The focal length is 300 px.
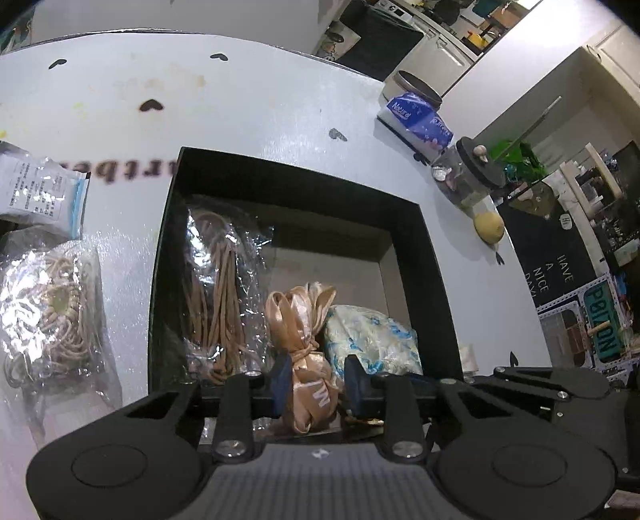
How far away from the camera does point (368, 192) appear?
22.3cm

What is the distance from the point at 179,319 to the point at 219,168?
0.100 m

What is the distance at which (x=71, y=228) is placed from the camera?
0.162 m

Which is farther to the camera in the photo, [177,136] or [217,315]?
[177,136]

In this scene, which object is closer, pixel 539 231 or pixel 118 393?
pixel 118 393

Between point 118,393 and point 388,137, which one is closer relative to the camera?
point 118,393

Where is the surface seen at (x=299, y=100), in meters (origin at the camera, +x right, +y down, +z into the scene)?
(-0.027, -0.262, 0.348)

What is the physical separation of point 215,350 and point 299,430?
68 millimetres

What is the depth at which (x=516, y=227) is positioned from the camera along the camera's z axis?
1319mm

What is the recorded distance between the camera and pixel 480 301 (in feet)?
1.151

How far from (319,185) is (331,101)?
0.272 metres

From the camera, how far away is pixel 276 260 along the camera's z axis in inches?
9.17

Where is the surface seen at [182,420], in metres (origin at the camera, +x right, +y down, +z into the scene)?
(-0.038, 0.035, 0.070)

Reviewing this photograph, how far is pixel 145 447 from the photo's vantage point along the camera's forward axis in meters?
0.052

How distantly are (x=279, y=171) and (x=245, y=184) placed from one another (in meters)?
0.026

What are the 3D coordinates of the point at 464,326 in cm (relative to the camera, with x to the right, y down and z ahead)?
(16.8, 4.0, 31.5)

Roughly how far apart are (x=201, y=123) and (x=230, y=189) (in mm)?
137

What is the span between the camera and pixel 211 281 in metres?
0.174

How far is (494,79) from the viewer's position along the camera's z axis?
1.158 m

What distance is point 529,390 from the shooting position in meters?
0.137

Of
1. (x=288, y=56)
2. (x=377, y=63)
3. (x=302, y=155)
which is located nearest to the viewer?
(x=302, y=155)

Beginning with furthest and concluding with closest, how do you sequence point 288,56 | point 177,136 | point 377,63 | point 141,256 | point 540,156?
point 540,156 > point 377,63 > point 288,56 > point 177,136 > point 141,256

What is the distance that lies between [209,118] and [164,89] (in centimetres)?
8.3
